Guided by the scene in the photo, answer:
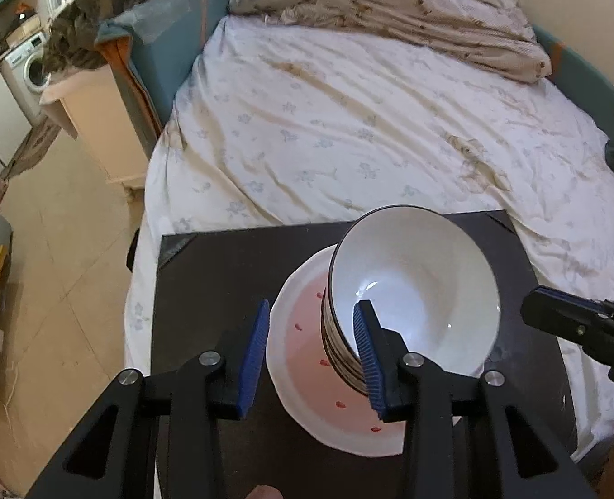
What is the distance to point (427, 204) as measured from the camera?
1.161 ft

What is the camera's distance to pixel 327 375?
0.225 meters

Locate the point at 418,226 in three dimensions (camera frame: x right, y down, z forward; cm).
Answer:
(7.3, -1.5, 17.1)

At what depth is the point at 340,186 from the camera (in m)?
0.365

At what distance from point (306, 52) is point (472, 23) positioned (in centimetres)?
64.3

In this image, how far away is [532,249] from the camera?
0.315 metres

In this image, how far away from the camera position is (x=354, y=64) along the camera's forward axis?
0.555 meters

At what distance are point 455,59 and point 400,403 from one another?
97.7cm

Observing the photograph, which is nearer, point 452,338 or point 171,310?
point 452,338

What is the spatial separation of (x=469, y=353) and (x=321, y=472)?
6.93 inches

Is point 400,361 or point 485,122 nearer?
point 400,361

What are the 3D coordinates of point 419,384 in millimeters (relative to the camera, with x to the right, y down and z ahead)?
(31, 38, 66)

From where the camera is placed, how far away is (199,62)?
1.703 feet

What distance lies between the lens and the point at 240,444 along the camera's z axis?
0.207 metres

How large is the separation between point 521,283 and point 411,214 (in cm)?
26.2

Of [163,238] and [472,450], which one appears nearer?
[472,450]

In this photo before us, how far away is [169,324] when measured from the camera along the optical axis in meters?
0.261

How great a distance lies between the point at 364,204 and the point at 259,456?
12.30 inches

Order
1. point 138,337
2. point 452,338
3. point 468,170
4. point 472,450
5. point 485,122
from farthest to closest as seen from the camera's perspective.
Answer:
point 485,122 > point 468,170 > point 138,337 > point 452,338 > point 472,450

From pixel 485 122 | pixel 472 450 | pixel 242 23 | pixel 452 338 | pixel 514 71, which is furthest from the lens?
pixel 242 23

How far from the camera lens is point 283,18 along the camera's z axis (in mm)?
770

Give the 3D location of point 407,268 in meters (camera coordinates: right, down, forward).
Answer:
(0.066, 0.013, 0.175)

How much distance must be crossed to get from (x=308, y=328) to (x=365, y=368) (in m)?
0.156
